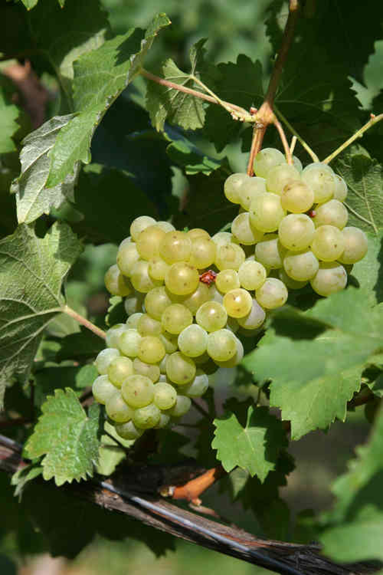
longest side of the grape bunch at (216, 286): 13.4 cm
breadth of the grape leaf at (66, 438): 3.1 cm
the yellow-green grape at (266, 212) vs the grape leaf at (66, 438) farther: the grape leaf
the yellow-green grape at (266, 212) width, estimated: 1.5 cm
